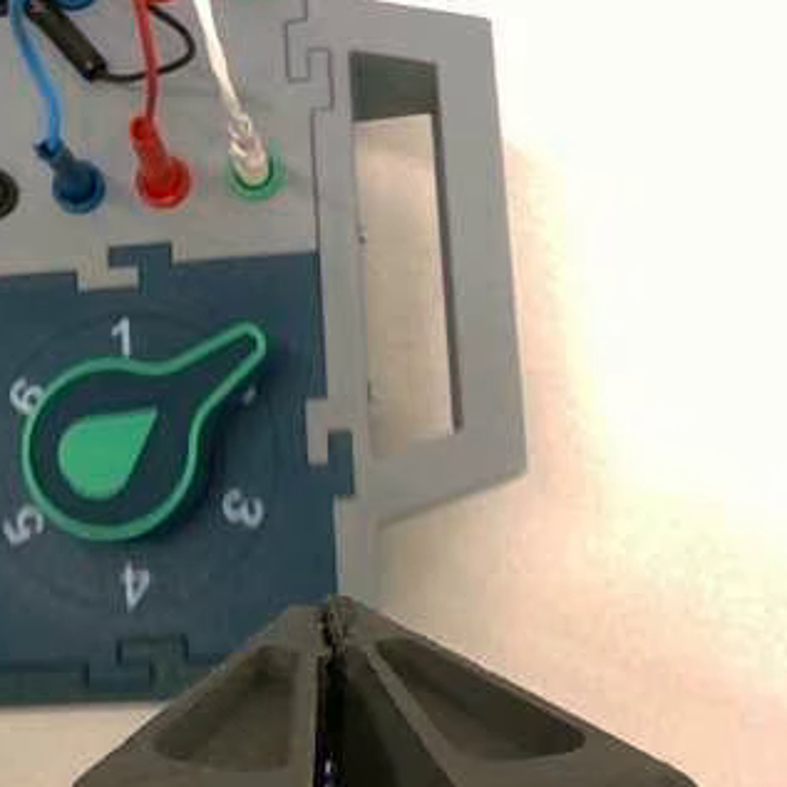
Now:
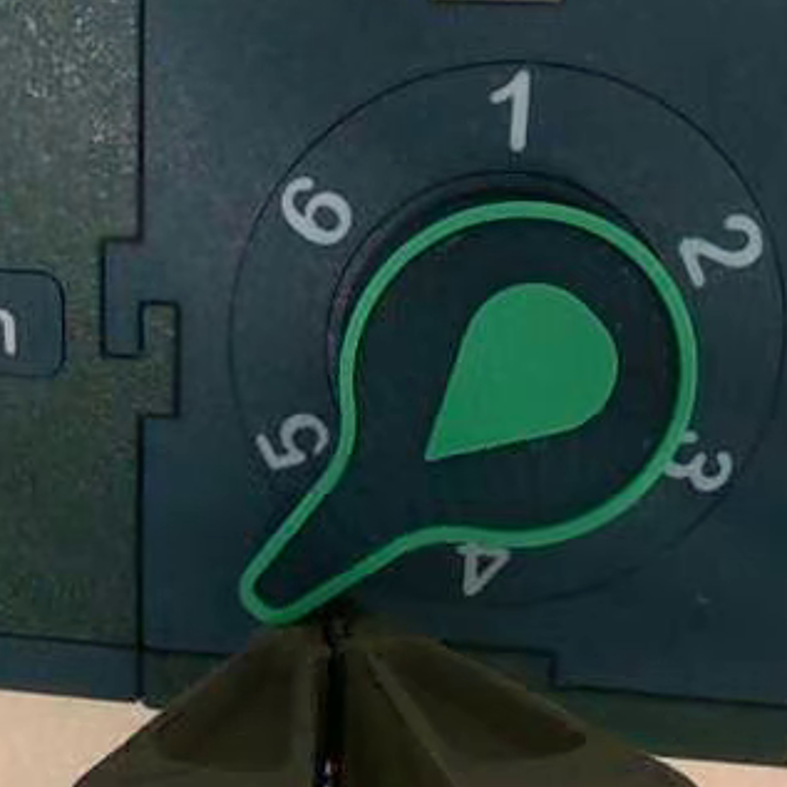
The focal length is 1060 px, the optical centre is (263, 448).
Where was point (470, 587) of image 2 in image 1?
[130, 602]
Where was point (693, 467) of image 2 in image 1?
[242, 511]
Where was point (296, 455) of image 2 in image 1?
[25, 534]
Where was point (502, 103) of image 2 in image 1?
[117, 335]
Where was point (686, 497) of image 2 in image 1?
[241, 530]
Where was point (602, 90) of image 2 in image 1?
[164, 325]
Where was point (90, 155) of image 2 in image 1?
out of view
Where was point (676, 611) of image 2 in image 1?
[249, 601]
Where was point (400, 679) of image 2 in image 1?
on the gripper
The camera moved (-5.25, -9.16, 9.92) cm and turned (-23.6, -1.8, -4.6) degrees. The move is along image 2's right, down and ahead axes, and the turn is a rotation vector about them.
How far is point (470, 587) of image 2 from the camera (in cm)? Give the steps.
Match in image 1: (130, 602)
Lens distortion: small
With the camera's turn undone = (130, 602) rotated by (23.6, 1.8, 4.6) degrees = (167, 148)
Disparity in y = 148 - 587 = -439 px
Pixels from centre = 148 - 448 = -300 px
Depth = (focal length × move down - pixels from centre × move ahead) / disparity = (1060 × (-9.16) - (-300) × 9.92) / (-439) = (-9709.6 - (-2976)) / (-439) = -6733.6 / (-439) = 15.3 cm
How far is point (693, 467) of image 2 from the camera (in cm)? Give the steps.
Match in image 1: (242, 511)
Lens distortion: small
With the camera's turn undone = (242, 511) rotated by (23.6, 1.8, 4.6) degrees = (289, 58)
Disparity in y = 58 - 467 = -409 px
Pixels from centre = 58 - 448 = -390 px
Depth = (focal length × move down - pixels from centre × move ahead) / disparity = (1060 × (-9.16) - (-390) × 9.92) / (-409) = (-9709.6 - (-3868.8)) / (-409) = -5840.8 / (-409) = 14.3 cm
